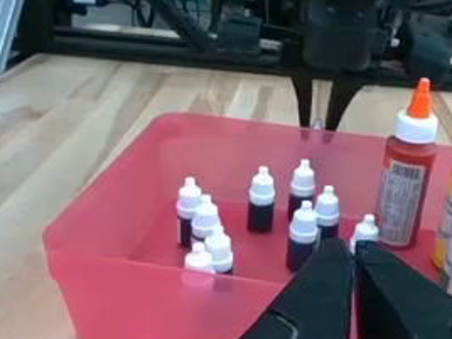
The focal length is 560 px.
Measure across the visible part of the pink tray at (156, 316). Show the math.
Physical size ≈ 19.2 cm
Edge pixels: (78, 335), (304, 130)
Apparent size = √((304 − 78)² + (335 − 130)²) = 305 px
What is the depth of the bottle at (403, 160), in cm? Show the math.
Physical size ≈ 3.1 cm
Edge pixels: (385, 157), (431, 166)
Apparent size = √((431 − 385)² + (166 − 157)²) = 47 px
Depth = focal length × physical size ÷ apparent size = 560 × 3.1 ÷ 47 = 36.9 cm
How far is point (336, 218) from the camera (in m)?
0.367
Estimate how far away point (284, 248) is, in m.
0.384
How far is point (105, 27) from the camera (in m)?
0.814
